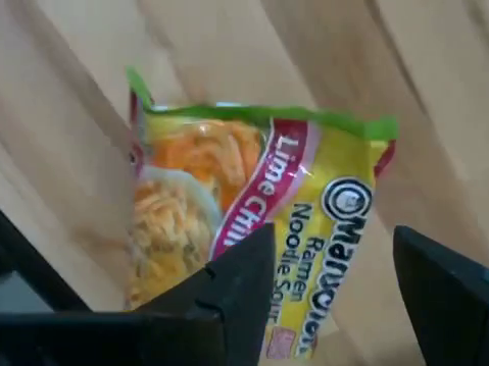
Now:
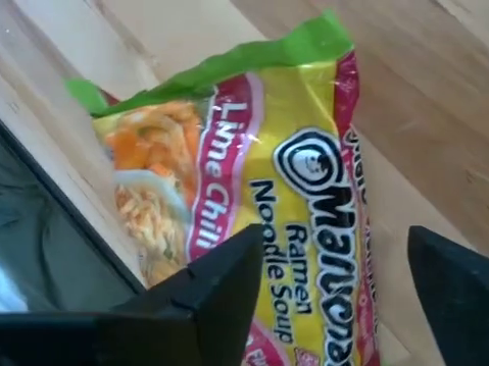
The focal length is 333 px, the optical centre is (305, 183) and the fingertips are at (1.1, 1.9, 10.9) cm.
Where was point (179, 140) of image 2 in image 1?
[234, 156]
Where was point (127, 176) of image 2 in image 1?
[167, 175]
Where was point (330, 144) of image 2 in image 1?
[367, 192]
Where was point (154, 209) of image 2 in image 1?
[179, 207]
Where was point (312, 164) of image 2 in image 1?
[351, 201]
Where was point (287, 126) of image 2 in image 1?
[336, 168]
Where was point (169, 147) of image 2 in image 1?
[220, 159]
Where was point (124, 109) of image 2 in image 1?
[177, 112]
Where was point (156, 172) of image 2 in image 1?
[196, 176]
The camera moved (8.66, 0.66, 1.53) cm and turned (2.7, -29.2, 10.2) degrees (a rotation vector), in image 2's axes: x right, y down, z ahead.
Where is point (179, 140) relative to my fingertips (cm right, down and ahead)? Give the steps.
In image 1: (234, 156)
Lens distortion: small
Without the rotation = (234, 156) rotated by (-2.7, 29.2, -10.2) degrees = (405, 169)
Shift in x = 405 − 179 = 226 px
Pixels from centre = 405 − 305 = 100 px
Depth = (focal length × move right − pixels from centre × move ahead) ÷ shift = (333 × 8.66 − 100 × 1.53) ÷ 226 = (2883.78 − 153) ÷ 226 = 2730.78 ÷ 226 = 12.1 cm
Right of the camera = (x − centre x) × depth ÷ focal length = (179 − 305) × 12.1 ÷ 333 = -4.6 cm
Down from the camera = (y − centre y) × depth ÷ focal length = (140 − 183) × 12.1 ÷ 333 = -1.6 cm
From the fingertips = (right, down, depth) − fingertips = (-4.6, -1.6, 12.1) − (1.1, 1.9, 10.9) = (-5.7, -3.5, 1.2) cm
Between the fingers? no
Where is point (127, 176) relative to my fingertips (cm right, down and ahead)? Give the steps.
In image 1: (167, 175)
Lens distortion: small
Without the rotation = (167, 175) rotated by (-2.7, 29.2, -10.2) degrees = (345, 199)
Shift in x = 345 − 127 = 218 px
Pixels from centre = 345 − 305 = 40 px
Depth = (focal length × move right − pixels from centre × move ahead) ÷ shift = (333 × 8.66 − 40 × 1.53) ÷ 218 = (2883.78 − 61.2) ÷ 218 = 2822.58 ÷ 218 = 12.9 cm
Right of the camera = (x − centre x) × depth ÷ focal length = (127 − 305) × 12.9 ÷ 333 = -6.9 cm
Down from the camera = (y − centre y) × depth ÷ focal length = (176 − 183) × 12.9 ÷ 333 = -0.3 cm
From the fingertips = (right, down, depth) − fingertips = (-6.9, -0.3, 12.9) − (1.1, 1.9, 10.9) = (-8.0, -2.2, 2.0) cm
Between the fingers? no
